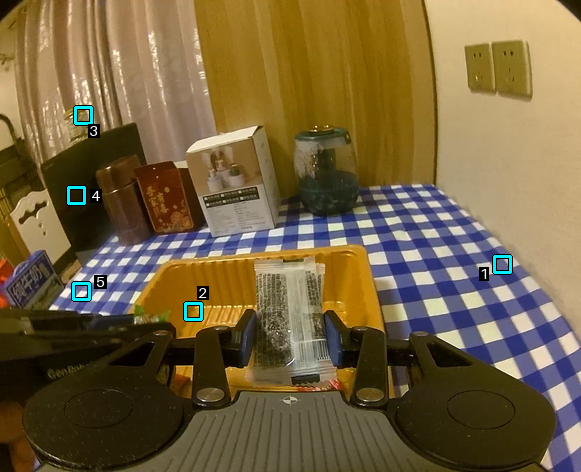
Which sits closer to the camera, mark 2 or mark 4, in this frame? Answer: Mark 2
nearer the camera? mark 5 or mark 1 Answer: Mark 1
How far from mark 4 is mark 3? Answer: 0.294 m
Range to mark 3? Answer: 0.665 m
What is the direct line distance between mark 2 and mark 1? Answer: 0.460 m
